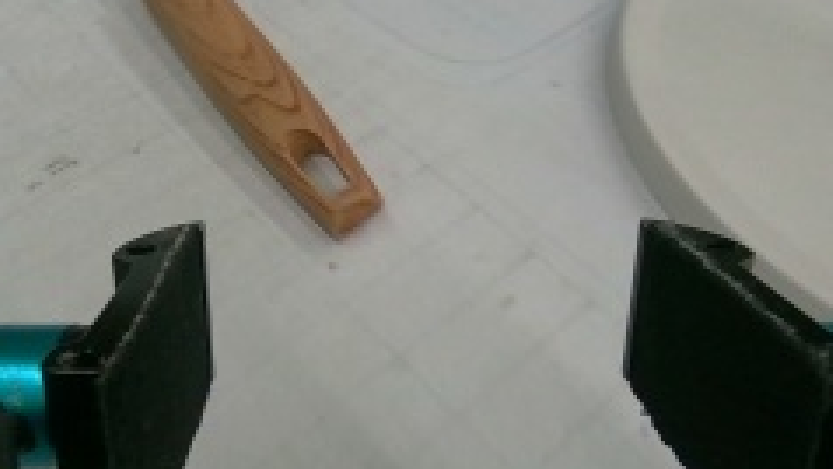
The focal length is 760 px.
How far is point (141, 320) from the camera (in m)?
0.08
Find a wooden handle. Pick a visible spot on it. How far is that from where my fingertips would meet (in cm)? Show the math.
Where the fingertips would meet: at (402, 292), depth ≈ 11.2 cm
Wooden handle: at (243, 71), depth ≈ 21.2 cm
Ahead = object depth − fingertip depth = 21.2 − 11.2 = 10.0 cm
Right of the fingertips ≈ -3.6 cm
Down from the fingertips ≈ -5.5 cm
Total distance = √(ahead² + right² + down²) = √(10.0² + (-3.6)² + (-5.5)²) = 12.0 cm
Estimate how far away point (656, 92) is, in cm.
21.7
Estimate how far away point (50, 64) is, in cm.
23.9
